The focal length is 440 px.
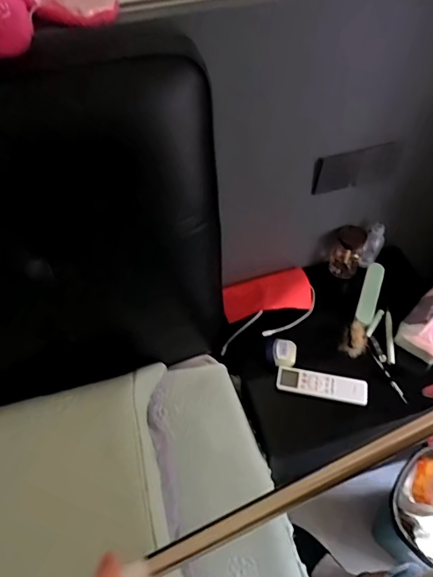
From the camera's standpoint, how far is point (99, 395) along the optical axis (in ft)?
2.555

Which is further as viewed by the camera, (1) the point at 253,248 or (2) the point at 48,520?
(1) the point at 253,248

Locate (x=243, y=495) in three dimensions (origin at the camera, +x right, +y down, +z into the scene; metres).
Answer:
(0.047, 0.359, 0.766)

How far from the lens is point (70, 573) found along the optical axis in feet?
2.226

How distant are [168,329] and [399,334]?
472mm

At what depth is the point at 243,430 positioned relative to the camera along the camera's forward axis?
2.771ft

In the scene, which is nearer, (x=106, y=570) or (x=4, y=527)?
(x=106, y=570)

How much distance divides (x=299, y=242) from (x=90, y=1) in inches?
26.02

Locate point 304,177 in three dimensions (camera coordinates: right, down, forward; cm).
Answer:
(18.8, -23.8, 94.8)

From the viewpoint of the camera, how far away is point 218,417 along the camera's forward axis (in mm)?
844

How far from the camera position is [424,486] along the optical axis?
0.940 metres

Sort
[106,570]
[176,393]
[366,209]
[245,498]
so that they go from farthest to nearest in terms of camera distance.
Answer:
[366,209]
[176,393]
[245,498]
[106,570]

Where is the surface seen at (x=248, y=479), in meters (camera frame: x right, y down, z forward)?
(0.058, 0.339, 0.785)

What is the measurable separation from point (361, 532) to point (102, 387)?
807mm

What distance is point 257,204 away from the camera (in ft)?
3.234

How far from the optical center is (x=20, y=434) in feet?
2.398

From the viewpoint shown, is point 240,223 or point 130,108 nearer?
point 130,108

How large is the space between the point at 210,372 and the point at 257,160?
44.6cm

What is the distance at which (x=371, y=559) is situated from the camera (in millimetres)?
1090

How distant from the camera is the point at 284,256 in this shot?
1069 millimetres

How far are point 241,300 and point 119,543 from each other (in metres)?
0.492

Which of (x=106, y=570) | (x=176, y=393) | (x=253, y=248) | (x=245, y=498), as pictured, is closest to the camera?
(x=106, y=570)

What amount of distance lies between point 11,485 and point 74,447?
10.6 cm
